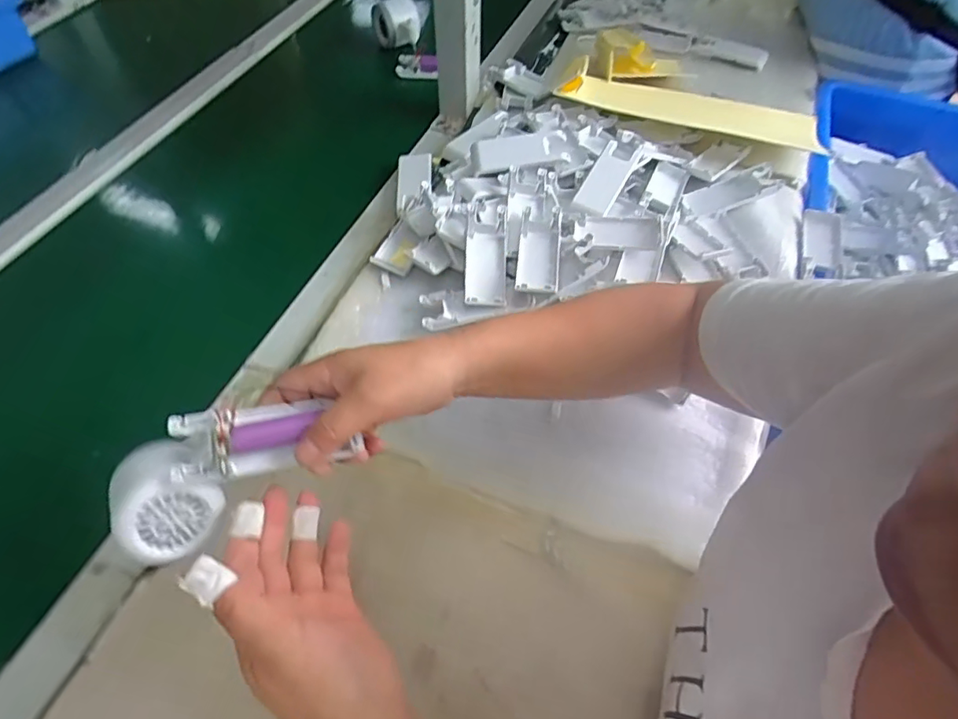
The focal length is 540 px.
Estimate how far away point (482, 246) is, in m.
0.51
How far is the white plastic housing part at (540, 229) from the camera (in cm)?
52.7
